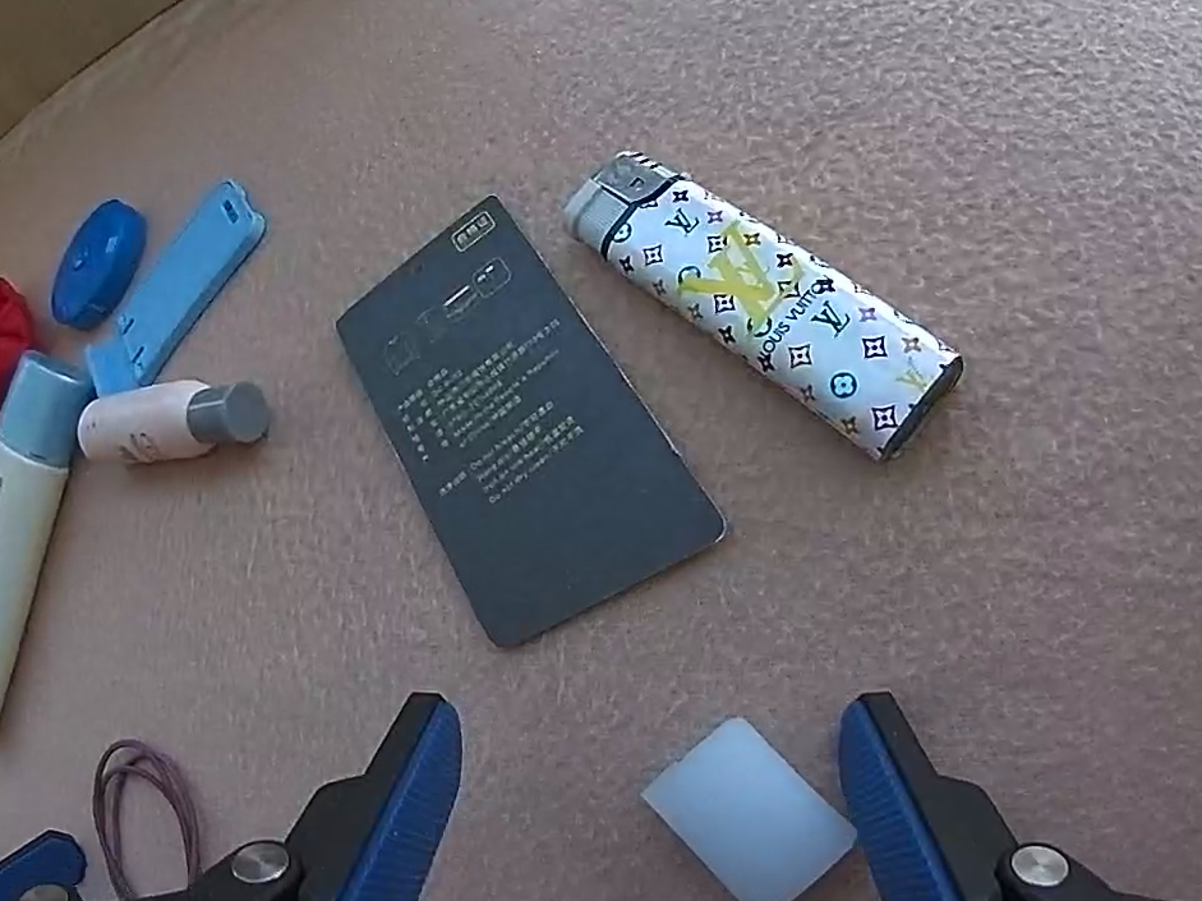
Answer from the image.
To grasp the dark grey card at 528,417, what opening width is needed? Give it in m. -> 0.050 m.
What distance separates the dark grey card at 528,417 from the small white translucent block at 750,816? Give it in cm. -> 8.6 cm.
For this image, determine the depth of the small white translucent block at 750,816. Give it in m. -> 0.115 m.
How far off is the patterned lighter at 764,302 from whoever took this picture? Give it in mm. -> 132 mm.
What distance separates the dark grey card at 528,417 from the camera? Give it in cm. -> 15.4 cm.
